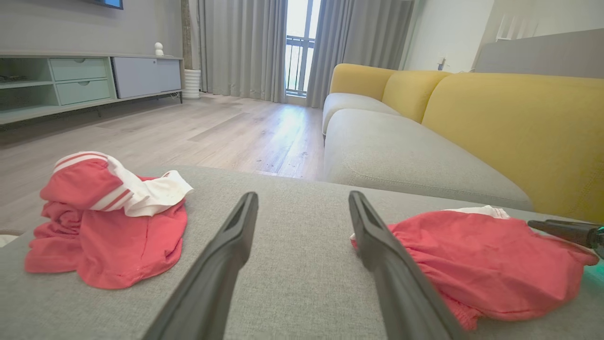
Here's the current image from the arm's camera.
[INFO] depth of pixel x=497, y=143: 84.8cm
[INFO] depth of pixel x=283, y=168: 141.6cm
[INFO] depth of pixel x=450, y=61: 186.4cm
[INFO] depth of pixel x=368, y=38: 318.3cm
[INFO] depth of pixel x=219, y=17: 326.2cm
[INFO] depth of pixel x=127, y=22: 215.8cm
